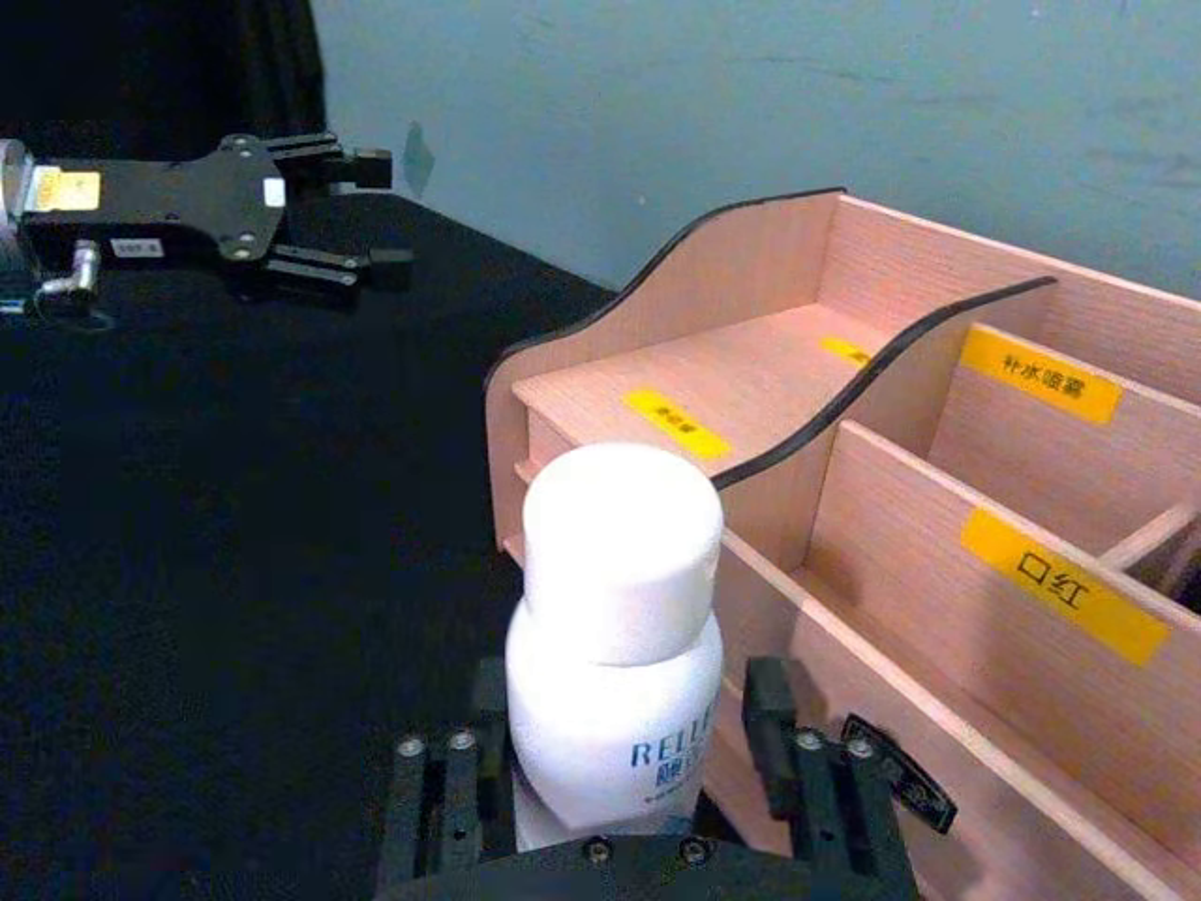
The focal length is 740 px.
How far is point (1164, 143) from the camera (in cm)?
30.1
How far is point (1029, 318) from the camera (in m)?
0.268
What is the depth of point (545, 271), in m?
0.635
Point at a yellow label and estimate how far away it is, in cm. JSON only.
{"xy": [1078, 595], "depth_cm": 18.1}
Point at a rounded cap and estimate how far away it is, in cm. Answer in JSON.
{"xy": [623, 517], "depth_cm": 12.5}
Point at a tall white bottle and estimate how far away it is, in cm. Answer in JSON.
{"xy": [614, 639], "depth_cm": 12.5}
